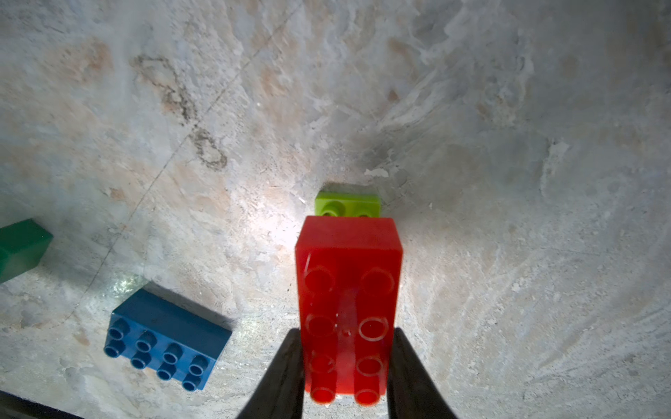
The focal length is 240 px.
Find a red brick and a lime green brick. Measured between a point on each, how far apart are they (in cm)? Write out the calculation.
Red brick: pixel (349, 298), depth ~ 7.3 cm
Lime green brick: pixel (346, 206), depth ~ 11.4 cm
Difference in the image plane ~ 2.7 cm
Depth difference = 11.4 - 7.3 = 4.1 cm
Straight-line distance = sqrt(difference in the image plane**2 + depth difference**2) = sqrt(2.7**2 + 4.1**2) = 4.9 cm
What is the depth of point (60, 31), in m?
0.10
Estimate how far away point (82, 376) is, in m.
0.18
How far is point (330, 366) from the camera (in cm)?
7.7
